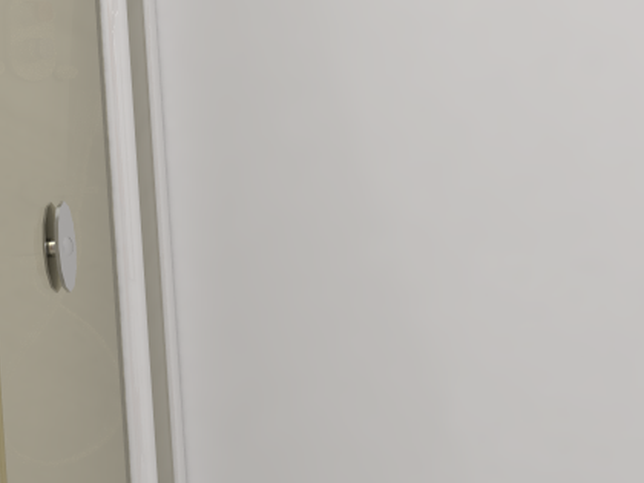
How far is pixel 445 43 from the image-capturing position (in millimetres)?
1894

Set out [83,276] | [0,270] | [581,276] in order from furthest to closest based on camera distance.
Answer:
[581,276] → [83,276] → [0,270]

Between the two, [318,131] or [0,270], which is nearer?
[0,270]

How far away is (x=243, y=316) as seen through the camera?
6.51 ft

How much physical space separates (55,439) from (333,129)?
0.62 metres

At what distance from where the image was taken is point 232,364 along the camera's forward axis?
1.99 m

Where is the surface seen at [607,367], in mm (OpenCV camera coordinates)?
(378, 167, 1839)

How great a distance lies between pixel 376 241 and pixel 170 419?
0.39m

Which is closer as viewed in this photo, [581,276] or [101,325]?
[101,325]

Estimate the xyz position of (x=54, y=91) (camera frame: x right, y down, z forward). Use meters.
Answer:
(-0.33, -0.18, 1.64)

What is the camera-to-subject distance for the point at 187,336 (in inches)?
79.1

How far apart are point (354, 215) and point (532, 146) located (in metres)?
0.26

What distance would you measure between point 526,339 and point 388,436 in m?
0.24

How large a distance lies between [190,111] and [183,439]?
49cm

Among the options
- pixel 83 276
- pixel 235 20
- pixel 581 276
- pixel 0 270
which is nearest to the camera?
pixel 0 270

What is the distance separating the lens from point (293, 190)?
196 cm

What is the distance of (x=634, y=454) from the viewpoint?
1.83 meters

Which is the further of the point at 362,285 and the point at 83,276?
the point at 362,285

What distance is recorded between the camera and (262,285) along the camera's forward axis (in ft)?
6.48

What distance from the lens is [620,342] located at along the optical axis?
1.83m

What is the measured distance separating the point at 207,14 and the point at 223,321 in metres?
0.45

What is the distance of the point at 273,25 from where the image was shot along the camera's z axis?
6.44ft

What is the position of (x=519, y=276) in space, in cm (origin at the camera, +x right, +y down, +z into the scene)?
(27, 5, 187)
